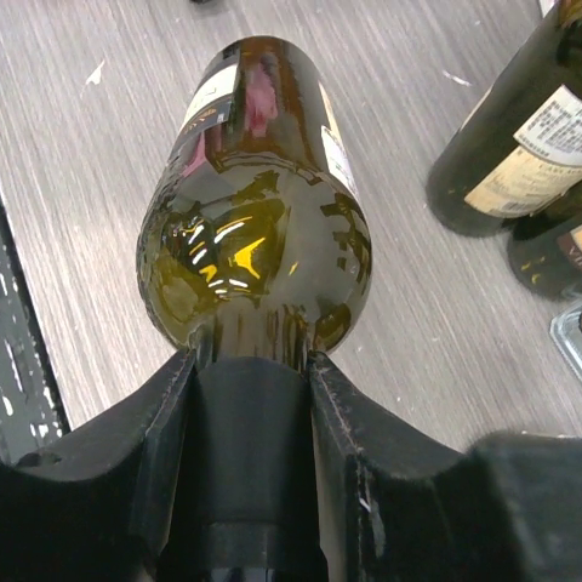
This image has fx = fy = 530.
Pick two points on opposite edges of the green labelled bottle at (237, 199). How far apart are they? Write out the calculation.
Real size ≈ 6.5 cm
Edge pixels: (156, 192), (360, 211)
Size in the image = √((360 - 156)² + (211 - 192)²) = 205 px
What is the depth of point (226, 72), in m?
0.22
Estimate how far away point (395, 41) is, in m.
0.43
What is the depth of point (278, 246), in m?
0.14
